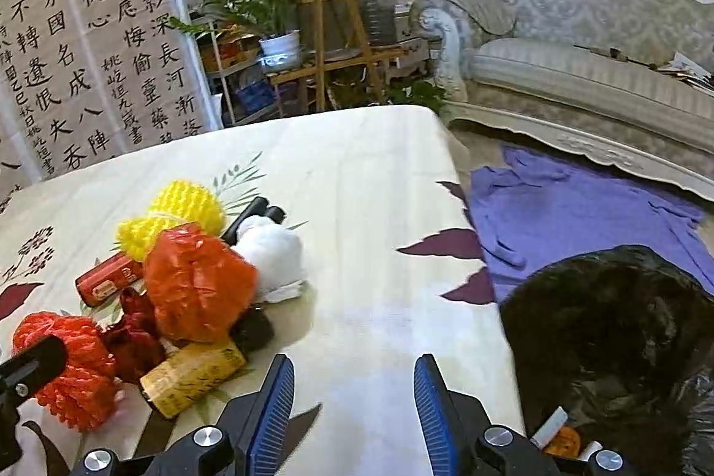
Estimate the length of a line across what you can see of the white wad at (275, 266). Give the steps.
Real span ≈ 4.9 cm
Endpoints: (254, 215), (289, 299)
Apparent span = √((289 − 254)² + (299 − 215)²) = 91 px
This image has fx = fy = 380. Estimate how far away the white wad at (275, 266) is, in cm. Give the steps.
Depth = focal length × real span ÷ apparent span = 380 × 4.9 ÷ 91 = 20.5 cm
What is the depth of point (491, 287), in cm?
19.1
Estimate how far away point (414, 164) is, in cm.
29.4
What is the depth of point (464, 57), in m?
1.423
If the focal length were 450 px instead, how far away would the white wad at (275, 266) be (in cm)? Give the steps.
Depth = focal length × real span ÷ apparent span = 450 × 4.9 ÷ 91 = 24.2 cm
